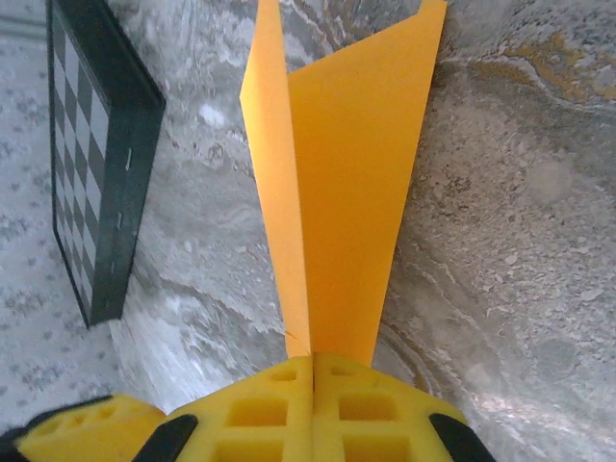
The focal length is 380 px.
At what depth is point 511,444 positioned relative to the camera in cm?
13.2

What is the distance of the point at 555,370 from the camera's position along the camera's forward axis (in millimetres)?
117

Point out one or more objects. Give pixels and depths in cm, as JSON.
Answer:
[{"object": "paper plane", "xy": [338, 173], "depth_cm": 15.6}, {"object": "checkered board", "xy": [96, 164], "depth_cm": 32.4}]

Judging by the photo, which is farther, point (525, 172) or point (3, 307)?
point (3, 307)

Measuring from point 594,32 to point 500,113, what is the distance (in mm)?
28

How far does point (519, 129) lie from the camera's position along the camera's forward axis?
113mm

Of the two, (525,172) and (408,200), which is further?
(408,200)

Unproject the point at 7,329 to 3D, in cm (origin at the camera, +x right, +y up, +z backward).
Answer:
(-42.8, -13.9, -52.7)

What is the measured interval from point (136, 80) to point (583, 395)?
33.3 centimetres

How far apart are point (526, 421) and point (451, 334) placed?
3.6 cm

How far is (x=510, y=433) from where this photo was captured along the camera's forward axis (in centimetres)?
13.2

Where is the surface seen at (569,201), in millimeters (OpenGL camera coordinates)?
(75, 9, -107)

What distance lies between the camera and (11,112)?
1.804 feet

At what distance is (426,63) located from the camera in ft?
0.42

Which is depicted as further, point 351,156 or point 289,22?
point 289,22

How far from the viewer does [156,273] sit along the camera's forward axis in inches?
14.95

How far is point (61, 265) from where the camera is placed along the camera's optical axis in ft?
1.88

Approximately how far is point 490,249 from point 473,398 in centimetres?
5.9
